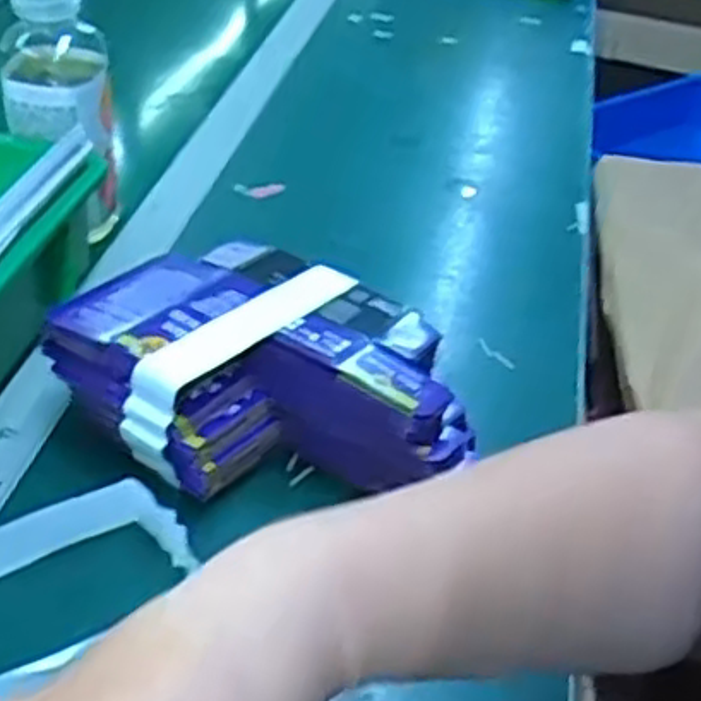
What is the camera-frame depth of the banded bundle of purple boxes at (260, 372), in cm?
56.7
